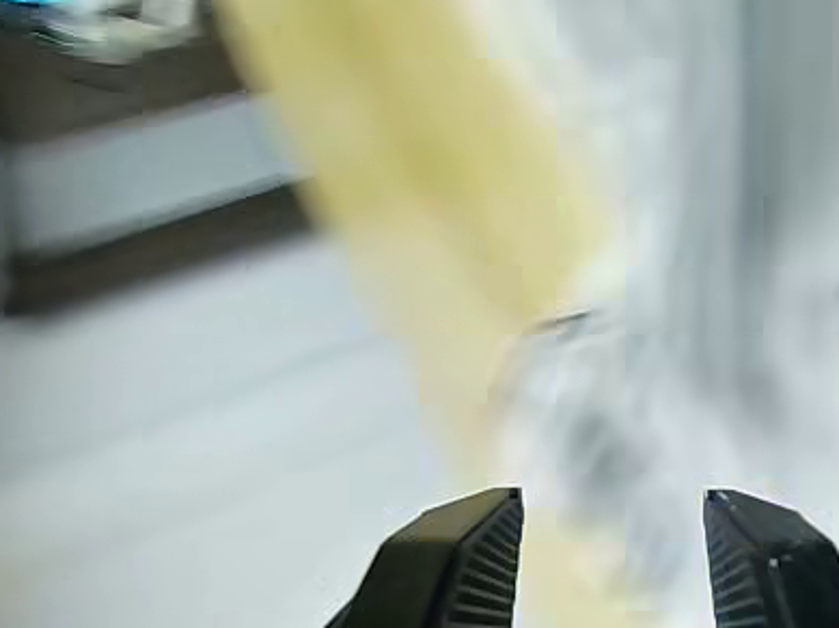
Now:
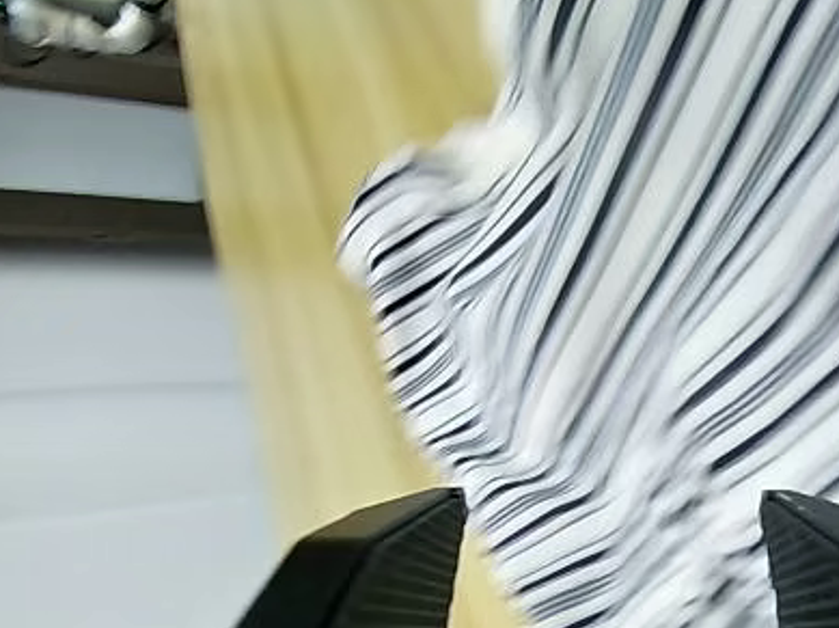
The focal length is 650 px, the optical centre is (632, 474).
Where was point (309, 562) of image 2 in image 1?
on the gripper
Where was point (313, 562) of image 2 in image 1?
on the gripper
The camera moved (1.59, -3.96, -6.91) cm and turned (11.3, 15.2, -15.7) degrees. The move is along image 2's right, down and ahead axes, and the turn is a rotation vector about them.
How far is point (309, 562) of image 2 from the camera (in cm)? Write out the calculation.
Match in image 1: it moves with the camera, so can't triangulate
Estimated depth ≈ 7.0 cm
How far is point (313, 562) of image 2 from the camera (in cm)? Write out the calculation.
Match in image 1: it moves with the camera, so can't triangulate
Estimated depth ≈ 7.0 cm
